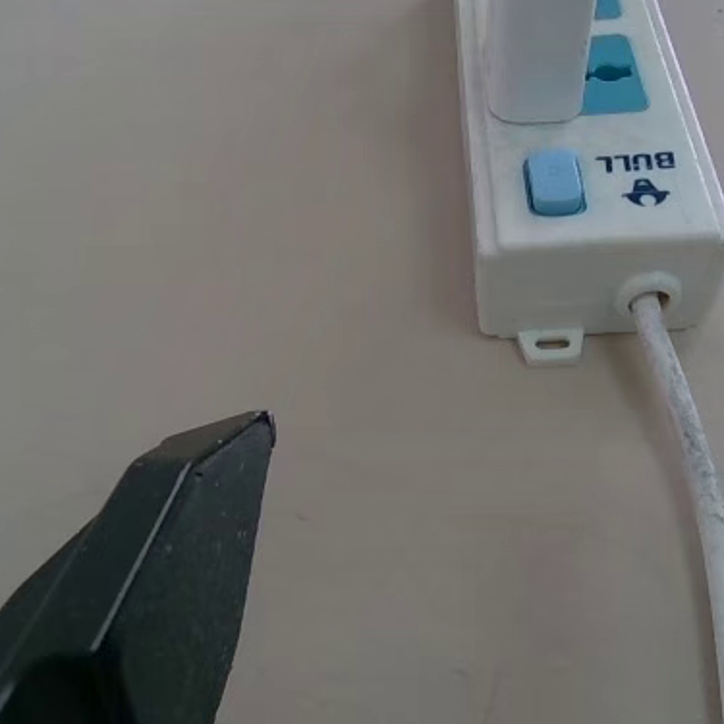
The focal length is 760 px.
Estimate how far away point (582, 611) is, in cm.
15.5
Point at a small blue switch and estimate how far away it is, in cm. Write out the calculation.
Position in the image: (551, 182)
Opposite edges: (526, 187), (582, 178)
Apparent size = sqrt((582 - 526)^2 + (187 - 178)^2) = 57 px
Real size ≈ 1.2 cm
Distance = focal length * real size / apparent size = 760 * 1.2 / 57 = 16.0 cm
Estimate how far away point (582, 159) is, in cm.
17.6
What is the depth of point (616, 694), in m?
0.146
